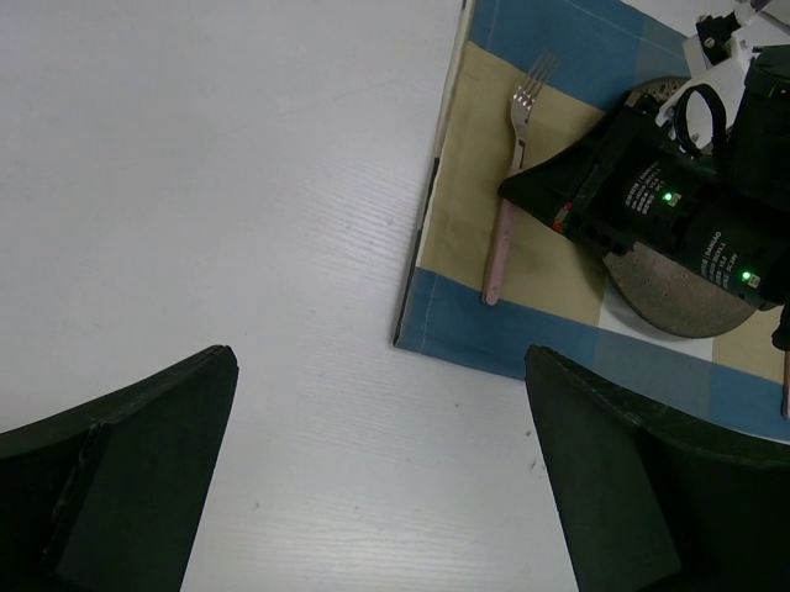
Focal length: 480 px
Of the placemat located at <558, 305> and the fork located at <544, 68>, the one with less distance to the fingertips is the placemat.
